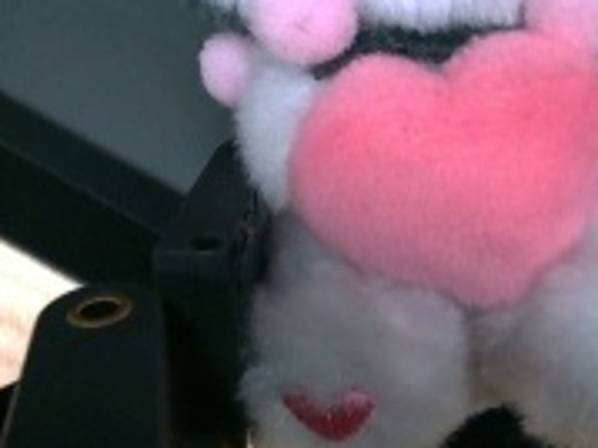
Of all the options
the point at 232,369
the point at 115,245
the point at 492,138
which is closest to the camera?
the point at 492,138

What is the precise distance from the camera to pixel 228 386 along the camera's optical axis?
0.077 meters

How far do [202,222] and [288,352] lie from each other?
0.019 m

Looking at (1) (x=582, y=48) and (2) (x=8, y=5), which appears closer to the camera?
(1) (x=582, y=48)

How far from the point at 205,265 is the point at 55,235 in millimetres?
55

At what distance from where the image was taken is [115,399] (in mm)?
62

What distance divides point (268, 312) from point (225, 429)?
0.049ft

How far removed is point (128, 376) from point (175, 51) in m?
0.075

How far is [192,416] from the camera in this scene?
8.0cm

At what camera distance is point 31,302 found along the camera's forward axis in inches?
5.44

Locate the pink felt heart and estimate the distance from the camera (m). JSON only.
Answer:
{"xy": [442, 175], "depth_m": 0.054}

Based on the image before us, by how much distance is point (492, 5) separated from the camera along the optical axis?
55 millimetres

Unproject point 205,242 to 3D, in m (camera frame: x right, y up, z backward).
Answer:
(-0.009, -0.002, -0.077)

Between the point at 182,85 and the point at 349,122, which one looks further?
the point at 182,85

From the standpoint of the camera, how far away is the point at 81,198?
0.130 metres

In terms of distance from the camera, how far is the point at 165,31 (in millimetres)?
125

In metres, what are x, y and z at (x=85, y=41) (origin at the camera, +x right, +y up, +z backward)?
(-0.036, 0.031, -0.127)

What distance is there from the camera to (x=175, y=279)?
75 mm
